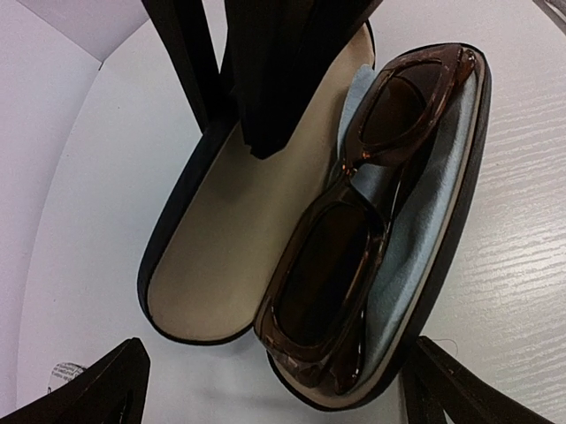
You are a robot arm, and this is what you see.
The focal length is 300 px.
1. Which of these two is further from the camera: the spot at pixel (x=517, y=96), the spot at pixel (x=110, y=22)?
The spot at pixel (x=110, y=22)
2. Can you estimate how far the spot at pixel (x=120, y=88) is from the spot at pixel (x=517, y=96)?
498 millimetres
3. Measure the straight-line distance from the spot at pixel (x=531, y=248) to the spot at pixel (x=447, y=134).
58 millimetres
4. From this vantage point, how far off is the spot at pixel (x=356, y=382)?
78 millimetres
5. Looking at this photo, what's the depth of the spot at pixel (x=62, y=297)?
276 millimetres
6. depth of the spot at pixel (x=447, y=134)
83 millimetres
7. So how far is the spot at pixel (x=356, y=382) from the spot at pixel (x=62, y=297)?
337 millimetres
8. Please tell me the depth of the spot at pixel (x=120, y=88) as seen from the camera.
416 millimetres
